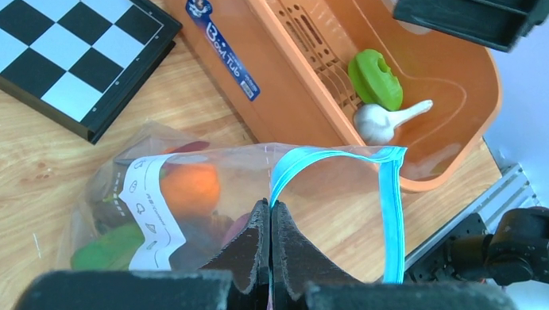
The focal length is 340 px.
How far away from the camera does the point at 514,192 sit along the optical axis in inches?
26.14

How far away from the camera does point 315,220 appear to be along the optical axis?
43.3cm

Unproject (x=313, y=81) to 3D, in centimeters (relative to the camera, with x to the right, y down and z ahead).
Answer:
(3.1, -5.8, 27.5)

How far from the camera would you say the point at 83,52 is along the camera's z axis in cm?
32.6

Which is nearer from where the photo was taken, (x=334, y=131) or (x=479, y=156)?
(x=334, y=131)

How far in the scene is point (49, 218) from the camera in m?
0.30

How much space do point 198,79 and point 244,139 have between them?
0.09 meters

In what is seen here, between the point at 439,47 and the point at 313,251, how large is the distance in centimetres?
44.4

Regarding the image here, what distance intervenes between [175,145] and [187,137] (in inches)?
0.77

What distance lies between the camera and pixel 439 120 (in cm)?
44.4

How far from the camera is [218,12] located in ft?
1.06

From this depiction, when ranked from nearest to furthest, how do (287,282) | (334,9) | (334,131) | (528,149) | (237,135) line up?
(287,282)
(334,131)
(237,135)
(334,9)
(528,149)

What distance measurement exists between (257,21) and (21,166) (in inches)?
9.71

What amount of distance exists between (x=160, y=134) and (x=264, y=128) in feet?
0.37

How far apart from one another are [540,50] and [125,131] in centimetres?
69.3

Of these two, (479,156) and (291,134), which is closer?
(291,134)

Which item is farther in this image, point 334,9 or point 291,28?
point 334,9

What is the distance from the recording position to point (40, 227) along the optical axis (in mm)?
298

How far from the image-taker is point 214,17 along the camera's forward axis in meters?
0.33

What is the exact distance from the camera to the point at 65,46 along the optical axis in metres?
0.32

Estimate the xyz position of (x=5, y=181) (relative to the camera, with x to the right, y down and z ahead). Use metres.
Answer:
(-0.236, 0.023, 0.297)

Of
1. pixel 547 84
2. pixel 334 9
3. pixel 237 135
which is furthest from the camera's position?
pixel 547 84

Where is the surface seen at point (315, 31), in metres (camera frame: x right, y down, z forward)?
(0.059, -0.180, 0.506)
